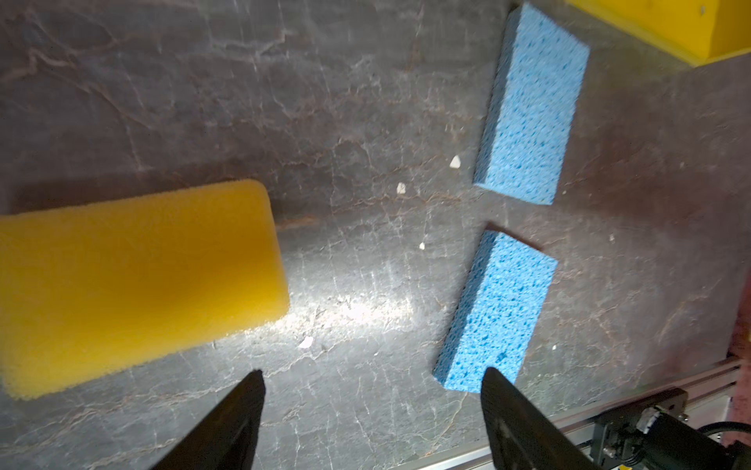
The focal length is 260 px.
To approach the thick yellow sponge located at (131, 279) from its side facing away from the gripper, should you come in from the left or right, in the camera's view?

left

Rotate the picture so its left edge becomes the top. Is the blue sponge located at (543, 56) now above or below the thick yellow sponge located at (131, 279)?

below

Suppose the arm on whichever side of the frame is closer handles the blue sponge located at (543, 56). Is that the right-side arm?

yes

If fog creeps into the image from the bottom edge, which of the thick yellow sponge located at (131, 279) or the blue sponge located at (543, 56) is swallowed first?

the thick yellow sponge

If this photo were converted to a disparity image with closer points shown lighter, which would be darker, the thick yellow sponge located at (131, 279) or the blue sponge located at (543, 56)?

the blue sponge

